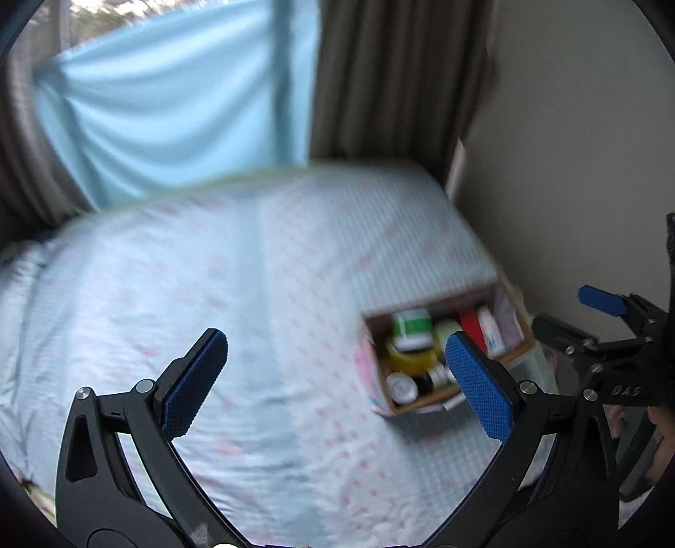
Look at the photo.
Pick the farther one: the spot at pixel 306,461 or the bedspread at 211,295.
the bedspread at 211,295
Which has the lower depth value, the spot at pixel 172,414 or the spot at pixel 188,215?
the spot at pixel 172,414
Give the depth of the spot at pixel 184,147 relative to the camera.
82.6 cm
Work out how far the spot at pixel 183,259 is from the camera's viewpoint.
58.0 cm
